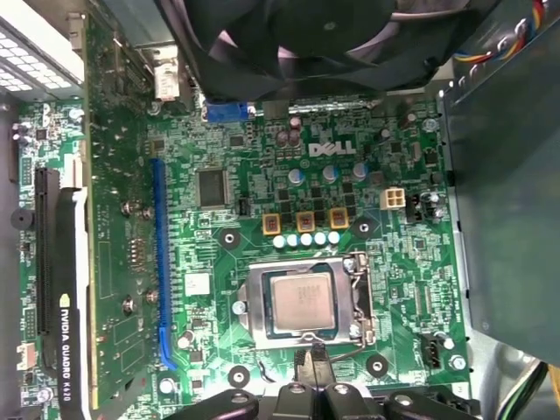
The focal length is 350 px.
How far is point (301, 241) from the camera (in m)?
0.18
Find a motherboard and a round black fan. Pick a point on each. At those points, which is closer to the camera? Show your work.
Motherboard: pixel (255, 236), depth ≈ 19.2 cm
Round black fan: pixel (249, 50), depth ≈ 13.0 cm
Compare the depths: 13.0 < 19.2
Answer: round black fan
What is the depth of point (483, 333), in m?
0.19
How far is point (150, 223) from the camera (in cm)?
17.4
